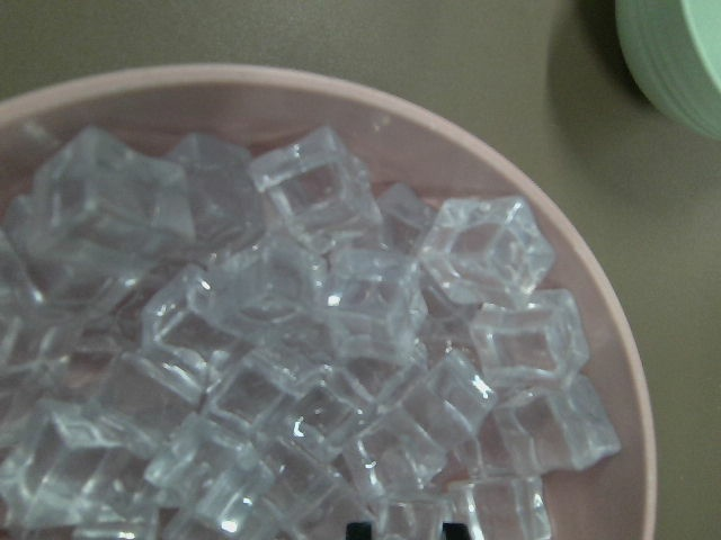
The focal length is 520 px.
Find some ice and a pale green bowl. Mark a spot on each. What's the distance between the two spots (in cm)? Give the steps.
Ice: at (487, 252), depth: about 12.7 cm
Pale green bowl: at (669, 36), depth: about 19.7 cm
Gap across the image: about 12.1 cm
Depth gap = 19.7 - 12.7 = 7.0 cm
Total distance = sqrt(gap across the image^2 + depth gap^2) = sqrt(12.1^2 + 7.0^2) = 14.0 cm
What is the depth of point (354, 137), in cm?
11.9
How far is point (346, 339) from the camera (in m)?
0.137
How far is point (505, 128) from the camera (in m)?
0.234
